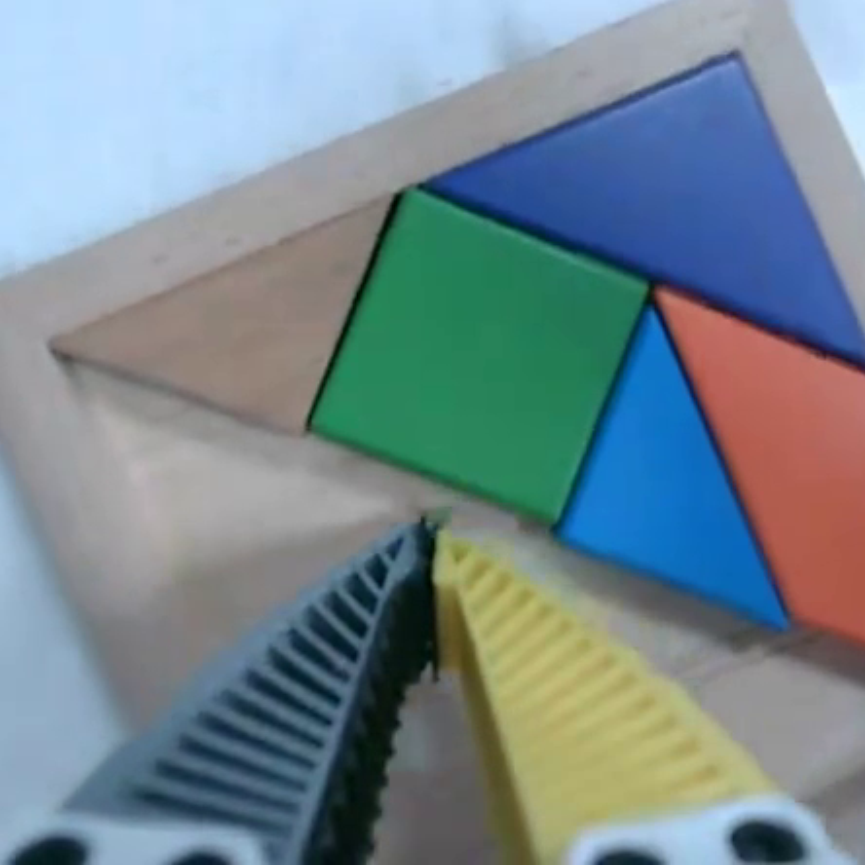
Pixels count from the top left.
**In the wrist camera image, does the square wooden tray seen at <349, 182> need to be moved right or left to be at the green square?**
right

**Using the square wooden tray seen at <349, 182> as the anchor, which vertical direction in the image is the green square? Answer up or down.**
down

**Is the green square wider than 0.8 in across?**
Yes.

